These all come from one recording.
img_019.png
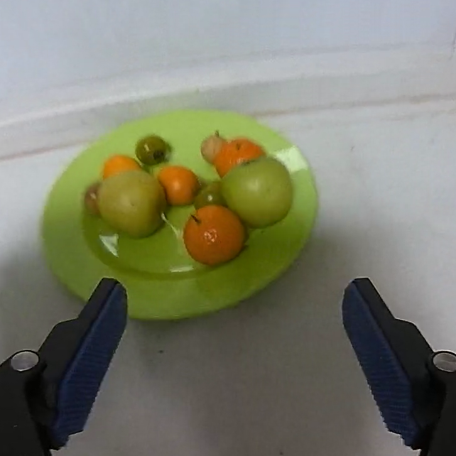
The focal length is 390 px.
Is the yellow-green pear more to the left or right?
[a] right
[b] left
[b] left
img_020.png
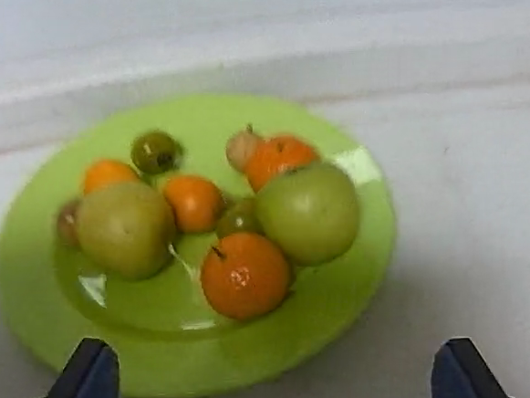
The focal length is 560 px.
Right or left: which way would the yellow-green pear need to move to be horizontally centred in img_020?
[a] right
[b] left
[a] right
